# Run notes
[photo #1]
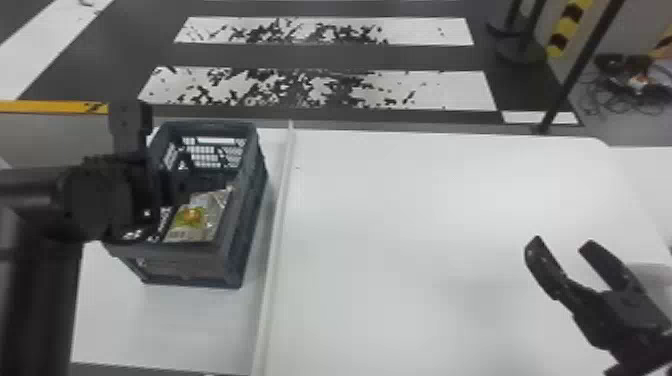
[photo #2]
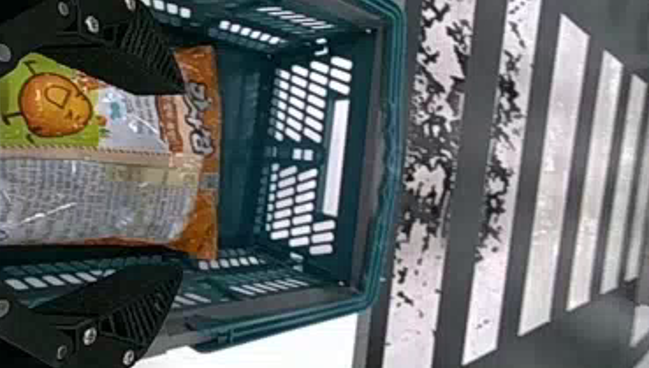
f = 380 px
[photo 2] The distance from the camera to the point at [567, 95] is 9.2 feet.
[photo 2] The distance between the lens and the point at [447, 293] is 6.8 feet.
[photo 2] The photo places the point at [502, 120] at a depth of 7.3 feet.
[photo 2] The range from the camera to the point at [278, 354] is 1.4 feet.
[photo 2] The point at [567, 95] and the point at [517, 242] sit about 3.8 feet from each other.
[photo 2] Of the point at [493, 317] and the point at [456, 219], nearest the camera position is the point at [456, 219].
